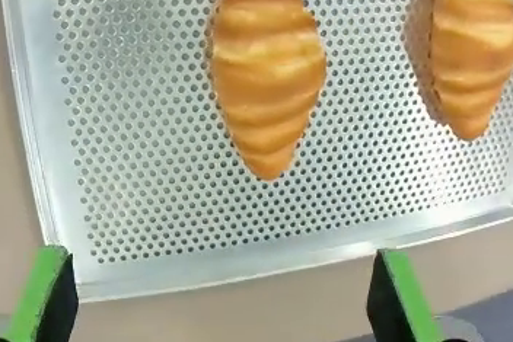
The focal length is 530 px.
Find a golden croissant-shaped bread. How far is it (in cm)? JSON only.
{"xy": [268, 53], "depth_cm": 29.5}
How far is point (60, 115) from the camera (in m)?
0.327
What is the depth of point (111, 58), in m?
0.323
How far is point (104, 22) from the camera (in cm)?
31.8
